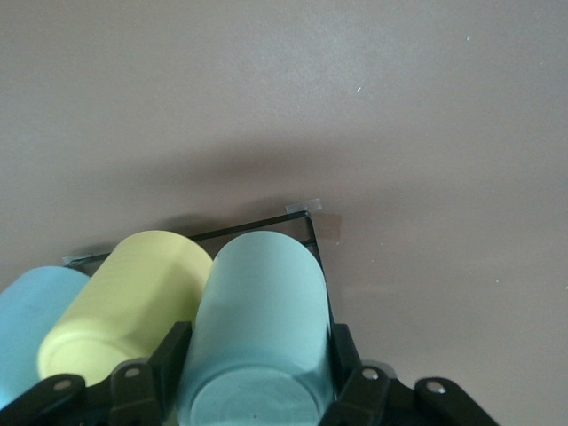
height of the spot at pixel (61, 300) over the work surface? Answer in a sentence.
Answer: It's 107mm up.
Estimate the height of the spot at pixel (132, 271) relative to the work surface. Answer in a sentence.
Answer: Its height is 125mm.
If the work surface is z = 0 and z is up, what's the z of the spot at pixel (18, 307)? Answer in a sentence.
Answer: Its height is 119mm.
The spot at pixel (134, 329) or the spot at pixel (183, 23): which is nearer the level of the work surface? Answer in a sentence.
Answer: The spot at pixel (183, 23) is lower.
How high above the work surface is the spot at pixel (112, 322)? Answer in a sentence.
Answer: Its height is 159mm.
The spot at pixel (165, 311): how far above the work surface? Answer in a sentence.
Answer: Its height is 140mm.
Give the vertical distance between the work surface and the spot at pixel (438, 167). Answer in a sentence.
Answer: It's 0mm up.
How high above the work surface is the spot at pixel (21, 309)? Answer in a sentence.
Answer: It's 120mm up.
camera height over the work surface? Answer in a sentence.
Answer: The camera is at 287mm.
